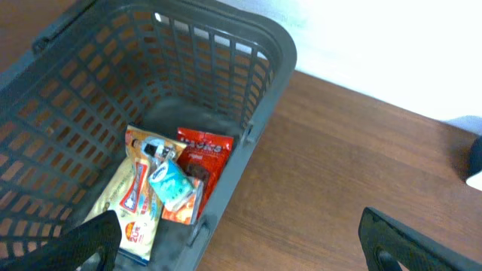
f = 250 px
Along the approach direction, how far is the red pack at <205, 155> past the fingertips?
32.8 centimeters forward.
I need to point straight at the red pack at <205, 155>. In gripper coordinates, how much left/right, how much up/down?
It's 6.9 centimeters left and 16.4 centimeters down.
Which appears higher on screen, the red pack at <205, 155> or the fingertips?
The red pack at <205, 155> is higher in the shot.
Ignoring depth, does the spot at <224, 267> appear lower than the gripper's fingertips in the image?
Yes.
